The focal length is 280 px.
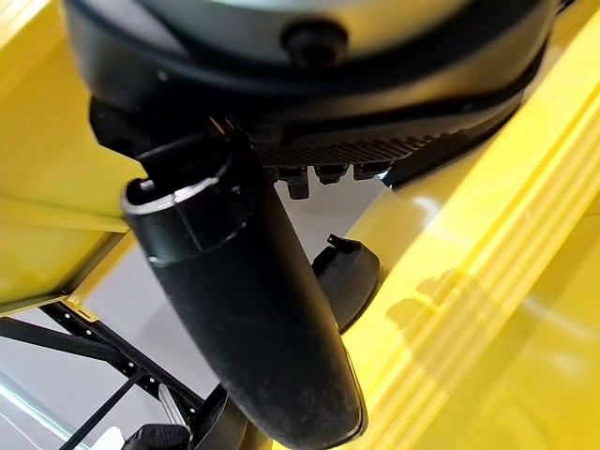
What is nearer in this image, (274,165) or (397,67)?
(397,67)

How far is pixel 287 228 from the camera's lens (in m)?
0.064

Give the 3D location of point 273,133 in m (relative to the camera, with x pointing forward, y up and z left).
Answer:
(0.058, 0.021, 0.005)

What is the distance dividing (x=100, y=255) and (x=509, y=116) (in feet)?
2.330

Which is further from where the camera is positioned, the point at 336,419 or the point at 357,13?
the point at 336,419

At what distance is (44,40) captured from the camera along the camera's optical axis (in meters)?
0.200

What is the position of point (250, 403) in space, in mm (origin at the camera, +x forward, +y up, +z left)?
(67, -40, 12)

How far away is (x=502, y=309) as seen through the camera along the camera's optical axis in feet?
0.700

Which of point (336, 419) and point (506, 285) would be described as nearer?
point (336, 419)

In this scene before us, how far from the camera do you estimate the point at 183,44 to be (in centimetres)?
4.4

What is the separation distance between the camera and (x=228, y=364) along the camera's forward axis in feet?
0.204

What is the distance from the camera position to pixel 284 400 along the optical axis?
0.223ft

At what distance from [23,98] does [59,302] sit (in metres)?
0.488

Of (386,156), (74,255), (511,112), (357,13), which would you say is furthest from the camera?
(74,255)

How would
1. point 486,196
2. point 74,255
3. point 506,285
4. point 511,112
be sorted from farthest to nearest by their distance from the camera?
point 74,255 > point 511,112 > point 486,196 > point 506,285

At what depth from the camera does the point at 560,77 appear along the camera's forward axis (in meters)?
0.302

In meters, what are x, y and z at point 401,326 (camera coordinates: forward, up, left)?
(0.231, -0.075, -0.084)

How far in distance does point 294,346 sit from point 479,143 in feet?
1.315

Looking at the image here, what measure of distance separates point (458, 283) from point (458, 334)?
0.122 ft

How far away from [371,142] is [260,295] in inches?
1.65

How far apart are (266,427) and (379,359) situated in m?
0.177

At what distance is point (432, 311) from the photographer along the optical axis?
0.708ft

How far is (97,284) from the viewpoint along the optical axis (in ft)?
1.887
